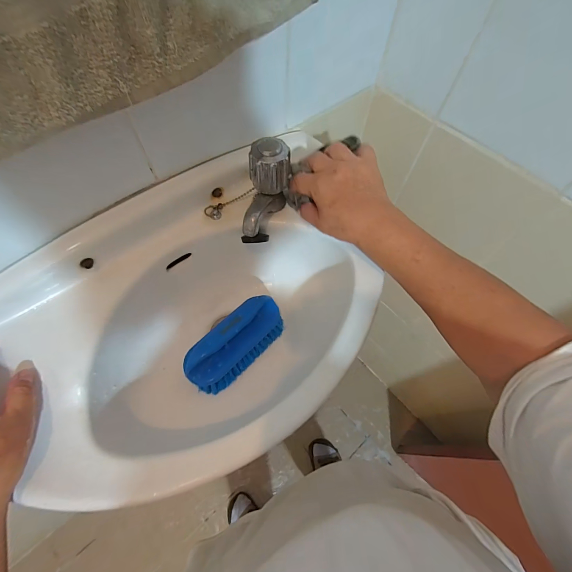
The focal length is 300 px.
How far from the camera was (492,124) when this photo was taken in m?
0.411

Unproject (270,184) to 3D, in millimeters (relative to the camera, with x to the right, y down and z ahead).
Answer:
(-18, -118, 344)

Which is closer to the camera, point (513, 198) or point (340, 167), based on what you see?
point (340, 167)

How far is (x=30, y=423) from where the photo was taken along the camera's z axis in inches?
10.09

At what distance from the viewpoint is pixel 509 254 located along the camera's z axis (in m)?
0.460

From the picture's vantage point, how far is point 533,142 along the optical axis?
0.386m

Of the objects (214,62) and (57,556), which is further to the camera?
(57,556)

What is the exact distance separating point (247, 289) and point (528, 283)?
0.432 m

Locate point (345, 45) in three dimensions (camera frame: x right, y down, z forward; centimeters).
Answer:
(7.9, -32.2, 39.9)

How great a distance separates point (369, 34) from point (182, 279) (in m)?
0.424

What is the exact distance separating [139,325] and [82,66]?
0.259 metres

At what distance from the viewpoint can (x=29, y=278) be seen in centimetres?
30.9

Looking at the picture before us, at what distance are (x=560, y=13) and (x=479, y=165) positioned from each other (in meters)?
0.168

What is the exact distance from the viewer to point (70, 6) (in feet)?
0.580

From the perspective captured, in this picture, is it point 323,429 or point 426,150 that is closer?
point 426,150

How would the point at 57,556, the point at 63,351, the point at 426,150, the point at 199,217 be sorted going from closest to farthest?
the point at 63,351 < the point at 199,217 < the point at 426,150 < the point at 57,556

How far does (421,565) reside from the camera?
17.2 centimetres

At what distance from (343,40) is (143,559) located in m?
1.529

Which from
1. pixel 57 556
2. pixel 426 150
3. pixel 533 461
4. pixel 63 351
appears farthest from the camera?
pixel 57 556

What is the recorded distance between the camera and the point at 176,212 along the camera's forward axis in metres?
0.369

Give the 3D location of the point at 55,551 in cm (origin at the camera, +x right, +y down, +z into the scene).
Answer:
(-77.1, 88.6, 100.0)

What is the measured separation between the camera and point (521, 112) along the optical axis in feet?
1.242

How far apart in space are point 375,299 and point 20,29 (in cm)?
34.5
